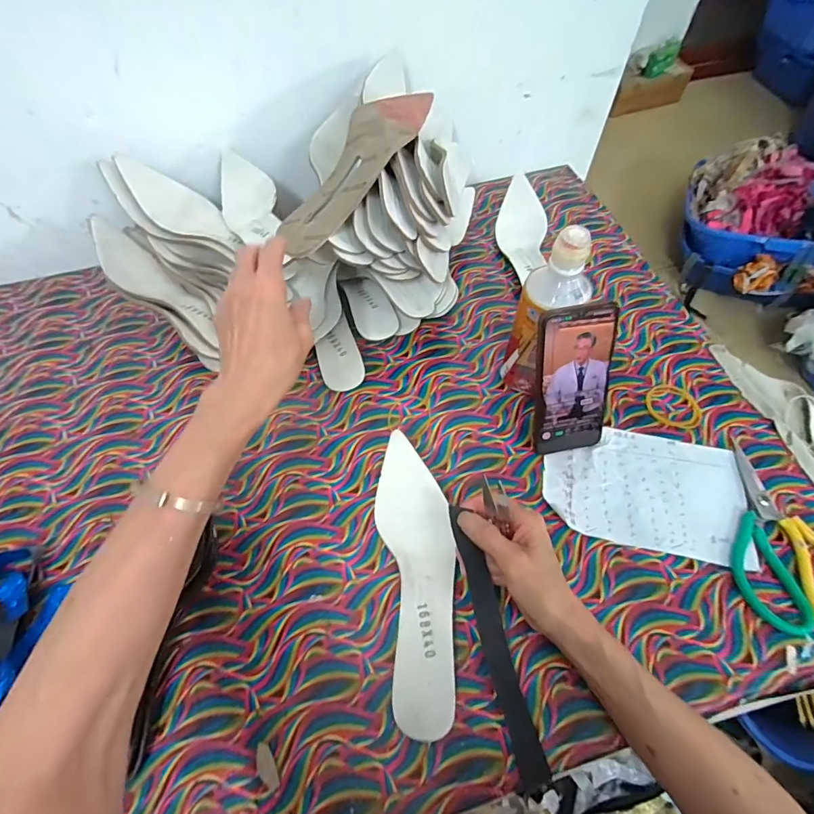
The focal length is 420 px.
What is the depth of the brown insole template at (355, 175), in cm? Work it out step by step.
Edge pixels: (426, 92), (289, 256)
Real size across the view ≈ 22.8 cm
Apparent size = √((426 − 289)² + (256 − 92)²) = 214 px
Depth = focal length × real size ÷ apparent size = 420 × 22.8 ÷ 214 = 44.7 cm
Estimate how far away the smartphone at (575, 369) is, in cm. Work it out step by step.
Edge pixels: (579, 305), (571, 449)
Real size across the view ≈ 14.6 cm
Apparent size = √((579 − 571)² + (449 − 305)²) = 144 px
Depth = focal length × real size ÷ apparent size = 420 × 14.6 ÷ 144 = 42.6 cm
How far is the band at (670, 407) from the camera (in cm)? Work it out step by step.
Edge pixels: (646, 409), (702, 409)
Real size across the view ≈ 6.5 cm
Apparent size = 702 − 646 = 56 px
Depth = focal length × real size ÷ apparent size = 420 × 6.5 ÷ 56 = 48.8 cm
